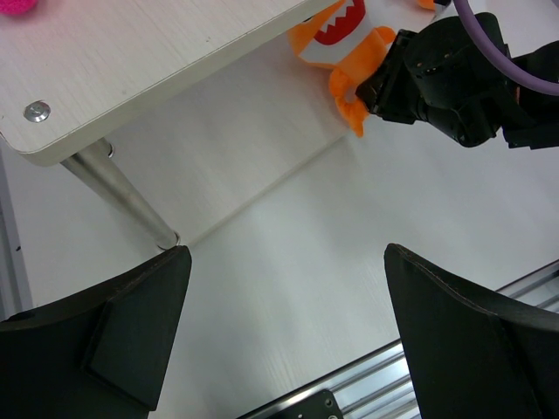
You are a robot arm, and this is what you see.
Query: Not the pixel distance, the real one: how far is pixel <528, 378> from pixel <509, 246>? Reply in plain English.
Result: The segment joining pixel <528, 378> and pixel <509, 246> has a length of 58 centimetres.
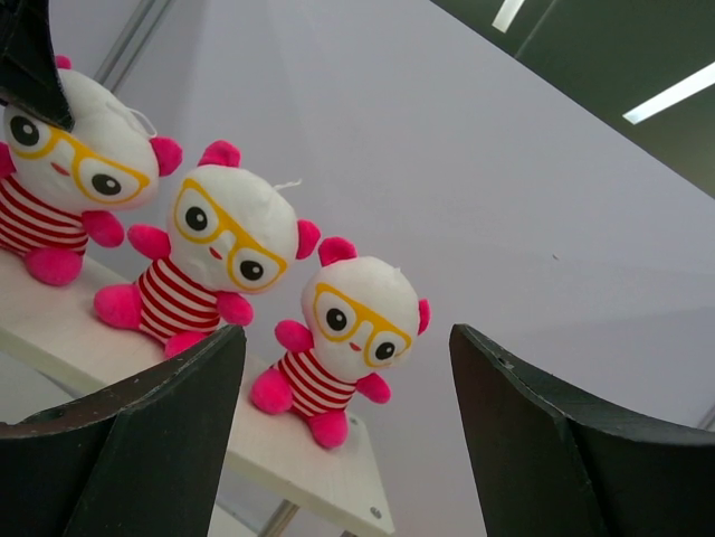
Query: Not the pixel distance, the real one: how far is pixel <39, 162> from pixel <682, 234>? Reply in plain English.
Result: The segment joining pixel <39, 162> and pixel <682, 234> has a length of 91 centimetres.
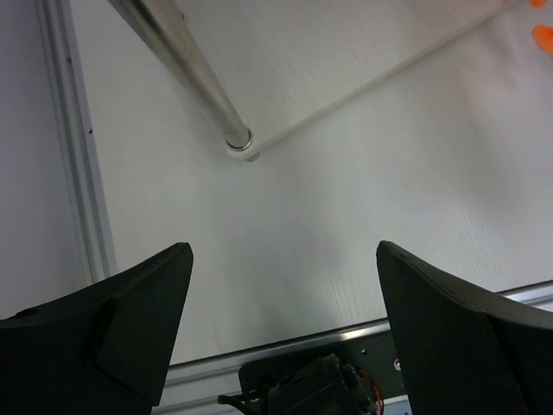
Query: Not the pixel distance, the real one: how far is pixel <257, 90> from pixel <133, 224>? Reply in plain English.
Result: The segment joining pixel <257, 90> and pixel <133, 224> has a length of 23 centimetres.
